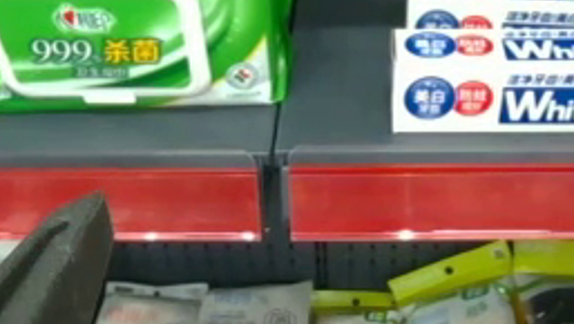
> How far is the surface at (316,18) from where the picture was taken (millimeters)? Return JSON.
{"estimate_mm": 508}
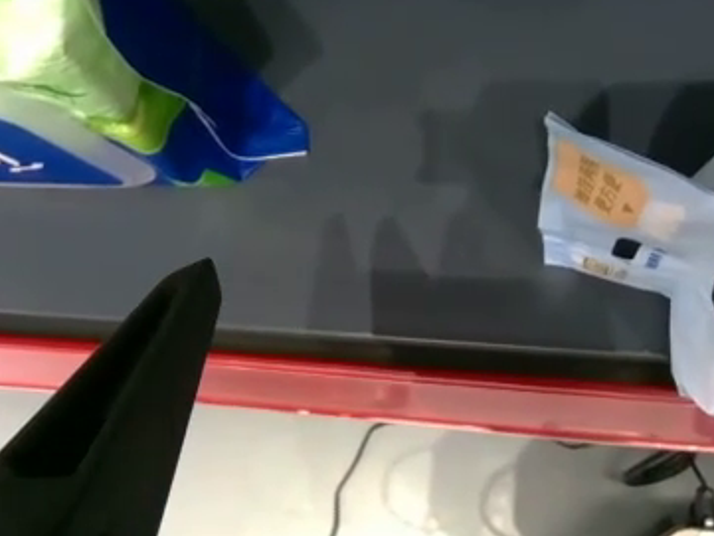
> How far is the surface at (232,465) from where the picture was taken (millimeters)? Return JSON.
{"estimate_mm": 1158}
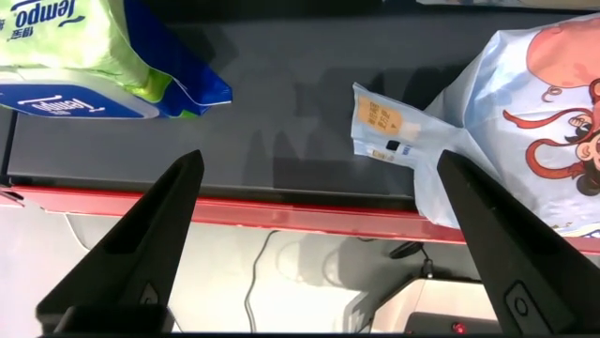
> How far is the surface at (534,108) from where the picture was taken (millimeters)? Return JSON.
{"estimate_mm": 109}
